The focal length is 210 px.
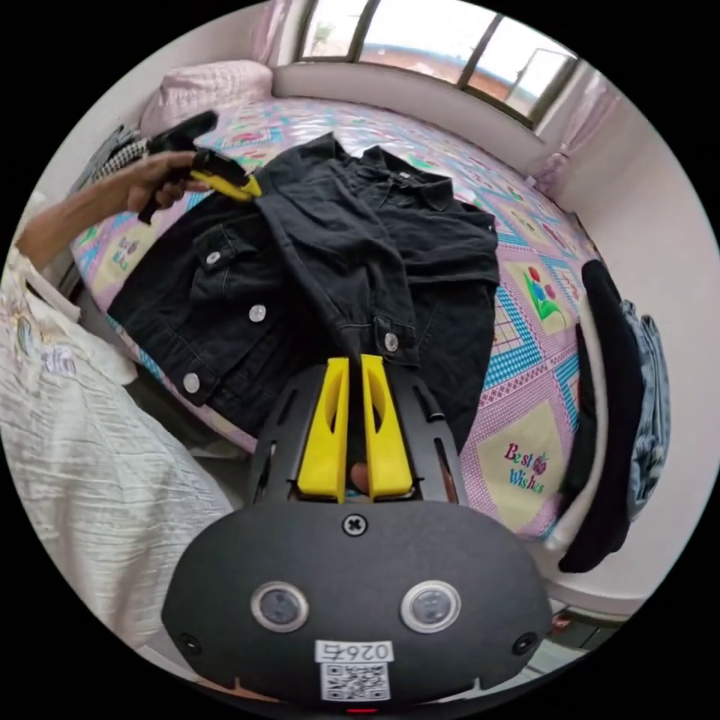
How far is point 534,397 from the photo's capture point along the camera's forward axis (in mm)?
318

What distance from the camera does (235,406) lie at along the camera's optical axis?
0.729 feet

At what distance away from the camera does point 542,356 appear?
1.158ft

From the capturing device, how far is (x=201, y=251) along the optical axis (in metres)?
0.237

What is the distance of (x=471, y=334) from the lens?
0.297 meters

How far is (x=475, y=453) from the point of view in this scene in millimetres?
272

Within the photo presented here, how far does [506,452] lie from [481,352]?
17.3cm

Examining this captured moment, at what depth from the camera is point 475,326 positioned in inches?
11.86

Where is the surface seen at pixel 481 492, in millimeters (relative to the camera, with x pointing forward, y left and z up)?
(259, -185, -195)

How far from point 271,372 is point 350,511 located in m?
0.227

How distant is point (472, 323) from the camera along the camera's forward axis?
30.2 cm

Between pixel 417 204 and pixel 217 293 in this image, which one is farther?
pixel 417 204

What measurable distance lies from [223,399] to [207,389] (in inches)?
0.92

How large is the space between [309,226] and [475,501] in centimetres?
49.5

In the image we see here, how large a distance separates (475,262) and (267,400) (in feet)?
1.337

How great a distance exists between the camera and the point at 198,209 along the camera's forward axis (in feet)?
0.870

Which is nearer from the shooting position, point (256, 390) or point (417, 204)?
point (256, 390)

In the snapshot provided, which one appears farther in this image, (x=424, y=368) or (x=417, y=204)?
(x=417, y=204)

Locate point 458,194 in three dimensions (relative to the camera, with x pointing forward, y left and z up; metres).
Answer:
(0.501, -0.310, 0.542)

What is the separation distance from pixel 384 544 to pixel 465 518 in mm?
24

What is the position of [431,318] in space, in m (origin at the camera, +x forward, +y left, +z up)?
(0.300, -0.104, 0.070)
